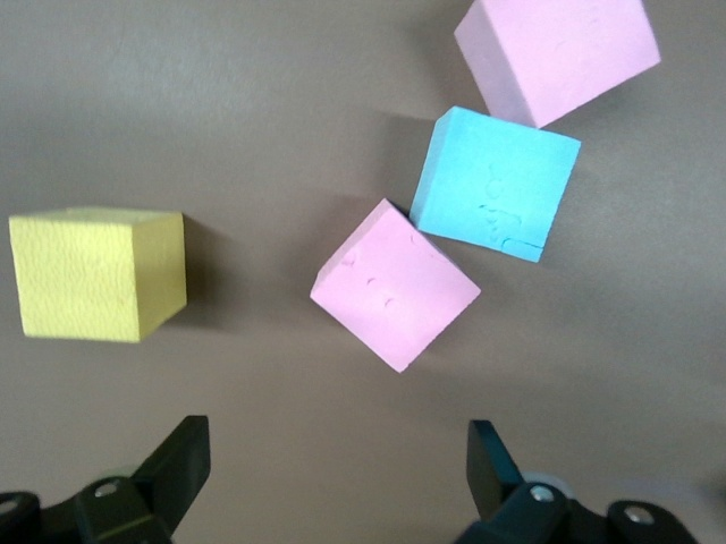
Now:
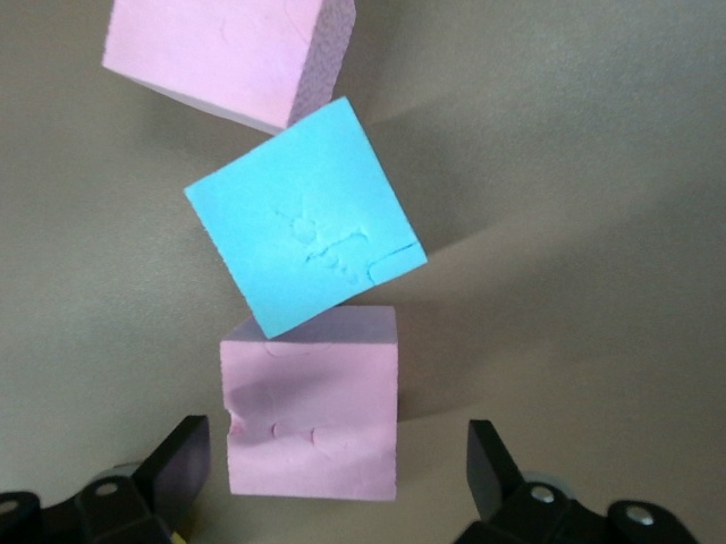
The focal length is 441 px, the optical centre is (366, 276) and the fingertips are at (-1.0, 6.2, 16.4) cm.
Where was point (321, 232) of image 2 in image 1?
[501, 199]
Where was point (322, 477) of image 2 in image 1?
[372, 329]
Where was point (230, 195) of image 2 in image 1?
[476, 134]
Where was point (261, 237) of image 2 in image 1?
[469, 172]
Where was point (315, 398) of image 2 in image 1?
[411, 283]
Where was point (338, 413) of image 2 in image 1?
[415, 301]
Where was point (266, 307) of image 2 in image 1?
[434, 210]
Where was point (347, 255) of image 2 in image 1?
[502, 223]
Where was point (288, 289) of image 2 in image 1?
[456, 213]
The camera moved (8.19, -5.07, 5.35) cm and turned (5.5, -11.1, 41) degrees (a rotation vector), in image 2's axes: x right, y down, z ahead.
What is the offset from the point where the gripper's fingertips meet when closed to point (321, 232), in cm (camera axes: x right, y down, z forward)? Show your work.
Match in image 1: (501, 199)
Lens distortion: small
Without the rotation = (501, 199) rotated by (-5.5, 11.1, -41) degrees = (514, 133)
Parallax in x = 514 - 321 = 193 px
Pixels from centre = 514 - 366 = 148 px
Depth = (focal length * move right - pixels from centre * move ahead) / parallax = (441 * 8.19 - 148 * 5.35) / 193 = (3611.79 - 791.8) / 193 = 2819.99 / 193 = 14.6 cm
Right of the camera = (x - centre x) * depth / focal length = (321 - 366) * 14.6 / 441 = -1.5 cm
Down from the camera = (y - centre y) * depth / focal length = (232 - 276) * 14.6 / 441 = -1.5 cm
From the fingertips = (right, down, depth) - fingertips = (-1.5, -1.5, 14.6) - (-1.0, 6.2, 16.4) = (-0.5, -7.7, -1.8) cm
Between the fingers? no
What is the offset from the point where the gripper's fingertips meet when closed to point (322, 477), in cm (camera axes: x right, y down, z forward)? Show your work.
Match in image 1: (372, 329)
Lens distortion: small
Without the rotation = (372, 329) rotated by (-5.5, 11.1, -41) degrees = (502, 323)
Parallax in x = 502 - 322 = 180 px
Pixels from centre = 502 - 366 = 136 px
Depth = (focal length * move right - pixels from centre * move ahead) / parallax = (441 * 8.19 - 136 * 5.35) / 180 = (3611.79 - 727.6) / 180 = 2884.19 / 180 = 16.0 cm
Right of the camera = (x - centre x) * depth / focal length = (322 - 366) * 16.0 / 441 = -1.6 cm
Down from the camera = (y - centre y) * depth / focal length = (477 - 276) * 16.0 / 441 = 7.3 cm
From the fingertips = (right, down, depth) - fingertips = (-1.6, 7.3, 16.0) - (-1.0, 6.2, 16.4) = (-0.6, 1.1, -0.4) cm
Between the fingers? maybe
